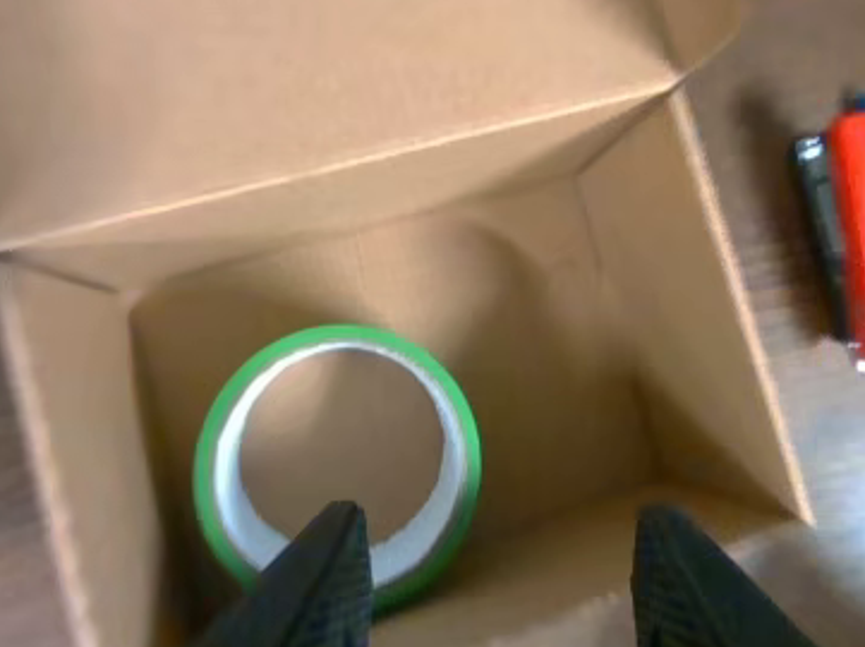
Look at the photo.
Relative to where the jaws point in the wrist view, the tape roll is 122 millimetres down.
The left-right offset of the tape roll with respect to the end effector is 29 millimetres left.
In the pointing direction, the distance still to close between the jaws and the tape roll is 105 millimetres.
